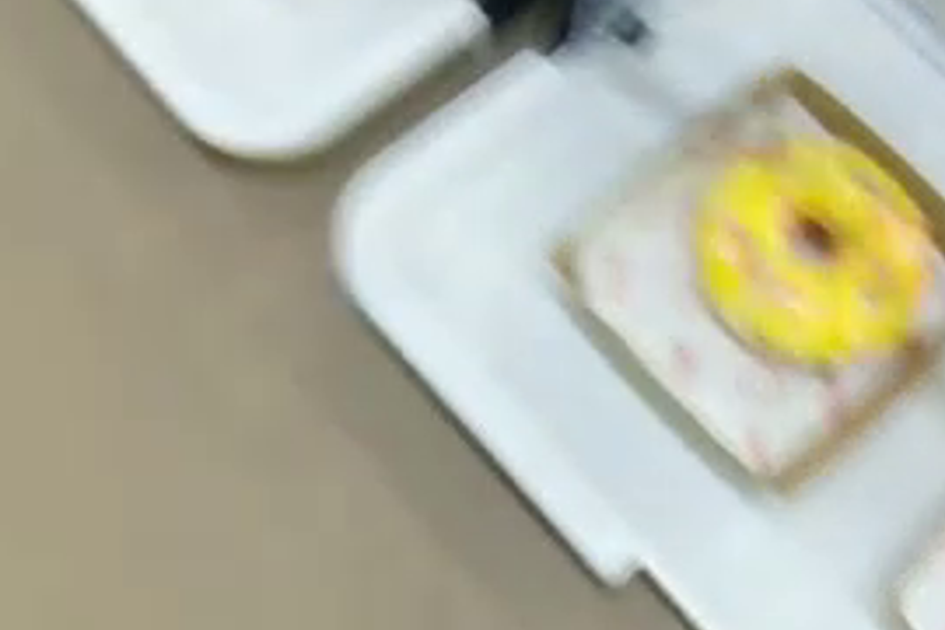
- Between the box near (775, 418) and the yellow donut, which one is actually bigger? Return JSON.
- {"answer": "box"}
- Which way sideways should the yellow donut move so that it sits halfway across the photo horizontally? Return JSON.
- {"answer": "left"}
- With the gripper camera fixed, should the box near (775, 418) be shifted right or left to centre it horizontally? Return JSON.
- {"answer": "left"}
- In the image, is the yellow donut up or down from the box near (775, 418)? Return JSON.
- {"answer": "up"}
